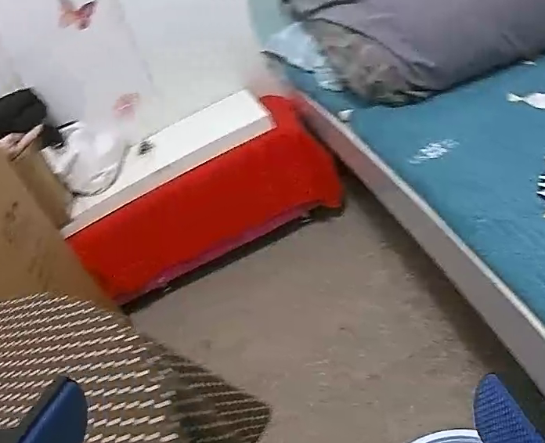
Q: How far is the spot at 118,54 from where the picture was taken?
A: about 142.4 cm
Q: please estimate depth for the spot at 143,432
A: about 26.0 cm
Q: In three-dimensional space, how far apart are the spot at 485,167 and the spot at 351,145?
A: about 39.9 cm
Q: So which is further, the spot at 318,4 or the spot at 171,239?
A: the spot at 171,239
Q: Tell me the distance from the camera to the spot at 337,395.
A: about 102.3 cm
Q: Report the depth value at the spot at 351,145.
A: about 111.0 cm
